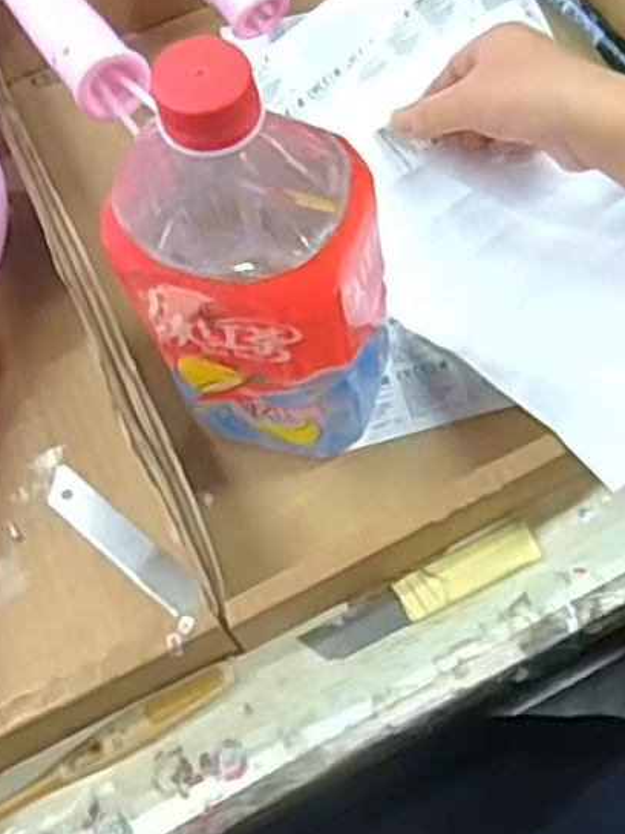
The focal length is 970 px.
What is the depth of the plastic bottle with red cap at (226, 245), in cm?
37.4
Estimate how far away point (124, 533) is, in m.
0.435
